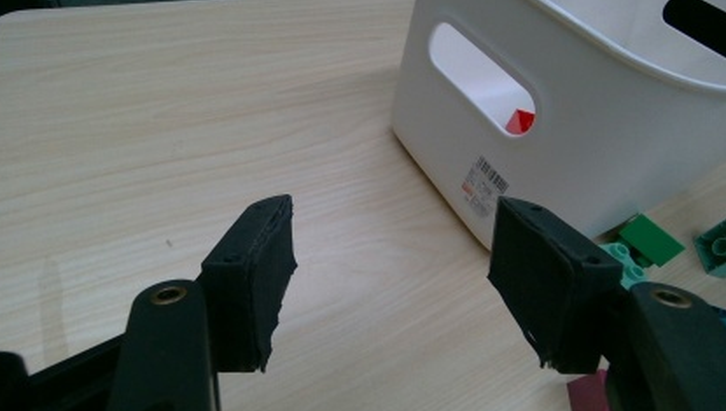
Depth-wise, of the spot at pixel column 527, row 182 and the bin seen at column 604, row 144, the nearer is the bin seen at column 604, row 144.
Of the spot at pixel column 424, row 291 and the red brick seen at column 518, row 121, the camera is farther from the red brick seen at column 518, row 121.
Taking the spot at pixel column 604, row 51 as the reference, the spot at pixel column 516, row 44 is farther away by 1.2 inches.
